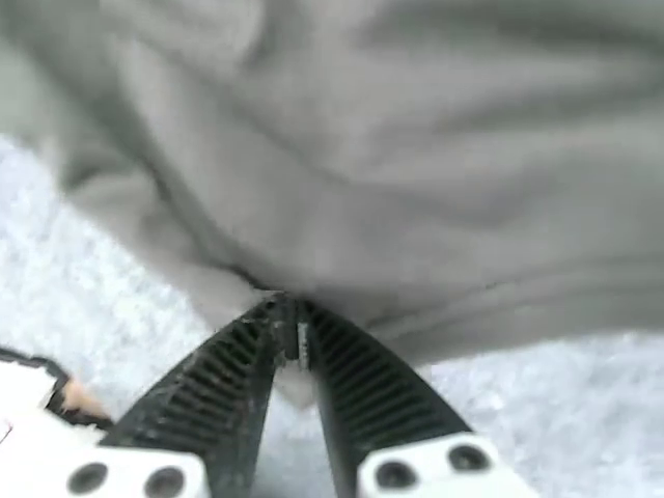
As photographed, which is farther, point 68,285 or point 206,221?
point 68,285

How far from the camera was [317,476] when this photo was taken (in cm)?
24.6

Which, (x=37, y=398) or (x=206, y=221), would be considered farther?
(x=37, y=398)

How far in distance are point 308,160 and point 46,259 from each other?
122 millimetres

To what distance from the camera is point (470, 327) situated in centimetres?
14.5

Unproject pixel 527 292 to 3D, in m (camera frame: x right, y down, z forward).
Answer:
(0.058, 0.014, 0.136)

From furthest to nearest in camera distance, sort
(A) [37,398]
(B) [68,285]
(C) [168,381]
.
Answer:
(A) [37,398] → (B) [68,285] → (C) [168,381]

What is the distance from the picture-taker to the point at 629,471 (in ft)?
0.61

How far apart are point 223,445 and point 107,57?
0.353ft

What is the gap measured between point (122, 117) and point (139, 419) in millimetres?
91

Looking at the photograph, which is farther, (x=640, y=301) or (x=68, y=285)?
(x=68, y=285)

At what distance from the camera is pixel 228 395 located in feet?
0.31

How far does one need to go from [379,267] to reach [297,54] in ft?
0.21

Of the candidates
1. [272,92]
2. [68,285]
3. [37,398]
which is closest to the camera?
[272,92]

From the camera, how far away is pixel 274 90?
12.2 centimetres

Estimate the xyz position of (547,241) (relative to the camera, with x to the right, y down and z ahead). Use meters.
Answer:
(0.059, -0.001, 0.127)

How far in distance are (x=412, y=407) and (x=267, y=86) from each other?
0.277 ft

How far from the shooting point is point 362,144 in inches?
4.90

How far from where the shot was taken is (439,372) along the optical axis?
0.581 ft

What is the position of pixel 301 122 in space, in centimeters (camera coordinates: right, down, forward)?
(-0.7, -3.2, 12.6)

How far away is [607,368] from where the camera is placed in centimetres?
15.8

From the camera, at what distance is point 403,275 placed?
0.469ft
